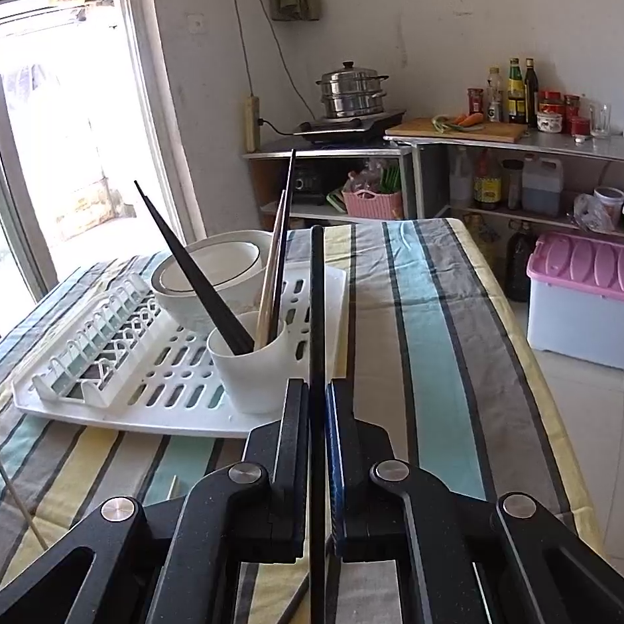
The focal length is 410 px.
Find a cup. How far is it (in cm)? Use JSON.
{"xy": [254, 378], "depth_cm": 30.9}
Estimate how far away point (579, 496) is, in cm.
20.8
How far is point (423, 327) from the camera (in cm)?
41.0
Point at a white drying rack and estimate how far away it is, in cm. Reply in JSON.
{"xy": [121, 366], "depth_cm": 39.3}
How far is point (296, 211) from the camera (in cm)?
167.2
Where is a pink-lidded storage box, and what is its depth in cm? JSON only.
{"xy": [600, 300], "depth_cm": 102.4}
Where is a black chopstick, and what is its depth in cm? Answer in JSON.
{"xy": [235, 336], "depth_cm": 34.0}
